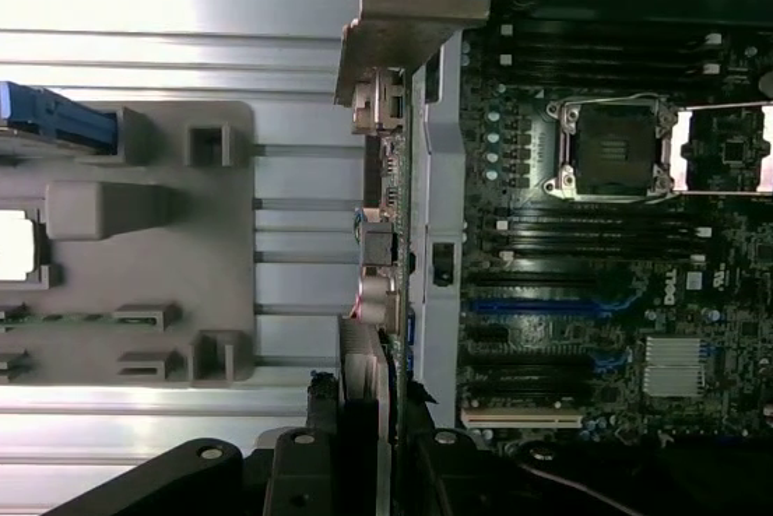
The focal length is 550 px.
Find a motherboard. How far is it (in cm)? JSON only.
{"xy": [625, 249], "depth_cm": 40.2}
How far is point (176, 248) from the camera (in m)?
0.407
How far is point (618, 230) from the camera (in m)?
0.401
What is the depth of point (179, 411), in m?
0.421
